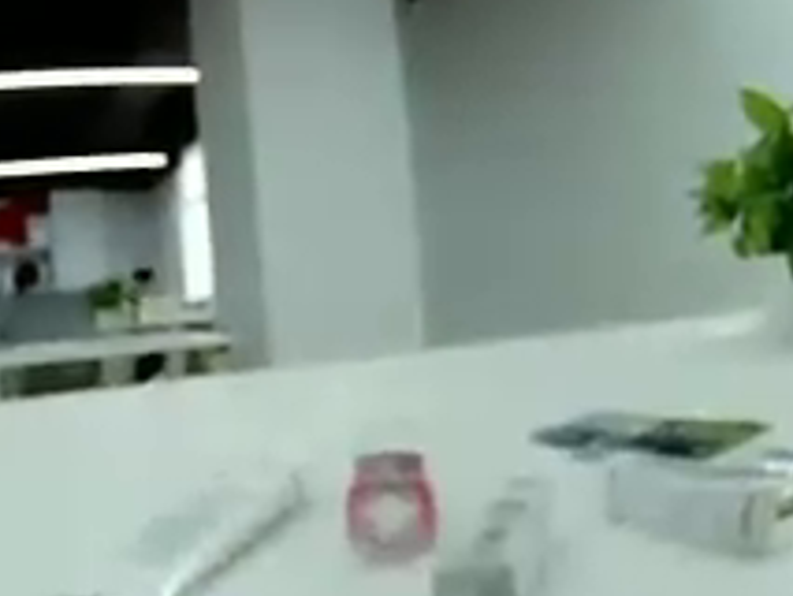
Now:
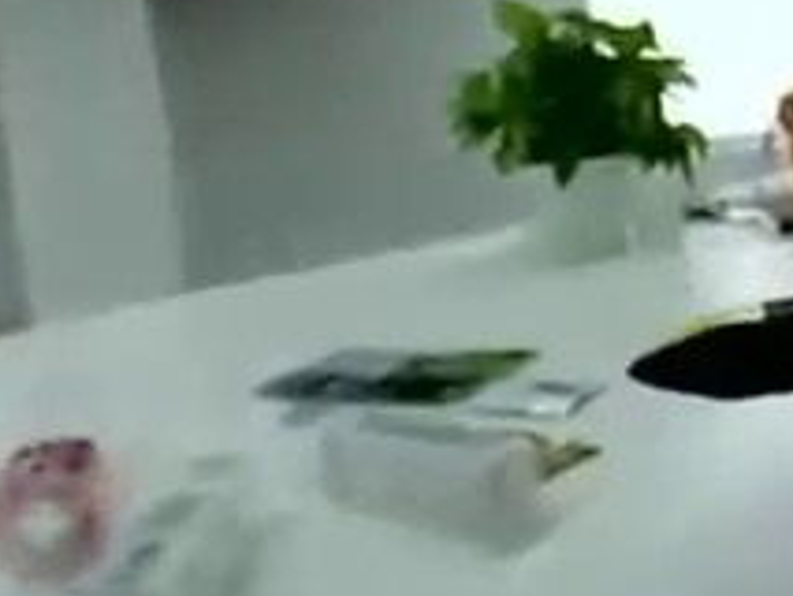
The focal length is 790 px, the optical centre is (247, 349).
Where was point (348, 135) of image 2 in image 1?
[586, 206]
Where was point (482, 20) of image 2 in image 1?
[723, 103]
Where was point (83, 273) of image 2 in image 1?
[322, 319]
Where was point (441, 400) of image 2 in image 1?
[693, 456]
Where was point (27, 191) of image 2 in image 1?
[274, 234]
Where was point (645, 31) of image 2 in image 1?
out of view
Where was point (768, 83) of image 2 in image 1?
out of view
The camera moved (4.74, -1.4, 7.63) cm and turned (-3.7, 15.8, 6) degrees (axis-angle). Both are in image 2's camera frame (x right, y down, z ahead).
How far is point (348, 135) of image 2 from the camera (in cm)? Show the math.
In image 1: (586, 206)
Lens distortion: too large to triangulate
Depth by eye ~ 326.7 cm
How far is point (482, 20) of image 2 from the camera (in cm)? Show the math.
In image 1: (723, 103)
Lens distortion: too large to triangulate
Depth by eye ~ 258.8 cm
